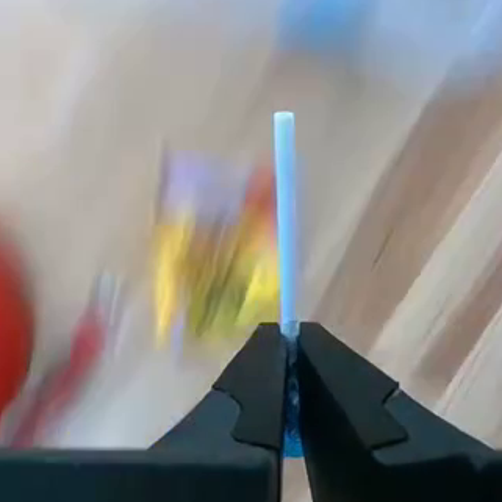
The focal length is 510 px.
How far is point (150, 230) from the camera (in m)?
0.226
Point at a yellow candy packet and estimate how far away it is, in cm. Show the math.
Position in the image: (216, 219)
Edge pixels: (216, 161), (216, 338)
Size in the image = 338 - 161 = 177 px
Real size ~ 8.0 cm
Distance = focal length * real size / size in the image = 510 * 8.0 / 177 = 23.1 cm
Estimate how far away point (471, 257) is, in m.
0.243
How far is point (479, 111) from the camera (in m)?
0.240
